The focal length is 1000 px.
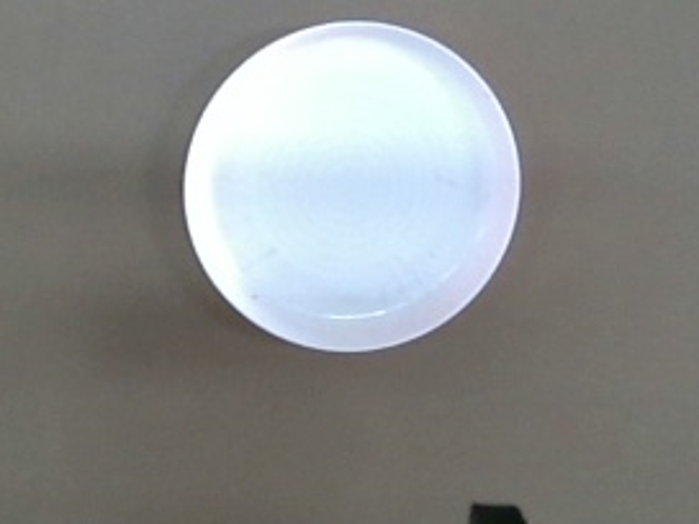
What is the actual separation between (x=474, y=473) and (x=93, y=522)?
0.229 metres

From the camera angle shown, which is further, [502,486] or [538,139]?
[502,486]

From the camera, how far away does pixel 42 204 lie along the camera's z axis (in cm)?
54.3

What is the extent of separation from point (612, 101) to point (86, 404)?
34.8cm

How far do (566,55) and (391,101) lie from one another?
0.102 metres

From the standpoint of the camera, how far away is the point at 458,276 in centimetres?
57.4

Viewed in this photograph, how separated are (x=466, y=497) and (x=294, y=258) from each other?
185 millimetres

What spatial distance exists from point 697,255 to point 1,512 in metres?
0.437

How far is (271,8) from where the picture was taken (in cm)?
53.1

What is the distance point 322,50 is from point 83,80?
132 millimetres

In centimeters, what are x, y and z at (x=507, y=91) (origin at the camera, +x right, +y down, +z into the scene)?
(8.7, -9.6, 56.0)

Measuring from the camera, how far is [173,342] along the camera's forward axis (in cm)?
57.5

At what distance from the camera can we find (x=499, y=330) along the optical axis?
0.598 meters

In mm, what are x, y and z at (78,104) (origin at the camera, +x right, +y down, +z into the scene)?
(-149, -87, 531)

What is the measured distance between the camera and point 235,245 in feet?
1.823

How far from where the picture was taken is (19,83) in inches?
20.63

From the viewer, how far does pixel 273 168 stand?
54.9 centimetres

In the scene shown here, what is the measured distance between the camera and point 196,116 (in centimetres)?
54.2

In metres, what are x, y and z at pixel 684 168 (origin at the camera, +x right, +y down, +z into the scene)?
(0.190, -0.055, 0.586)

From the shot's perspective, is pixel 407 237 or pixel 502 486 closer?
pixel 407 237
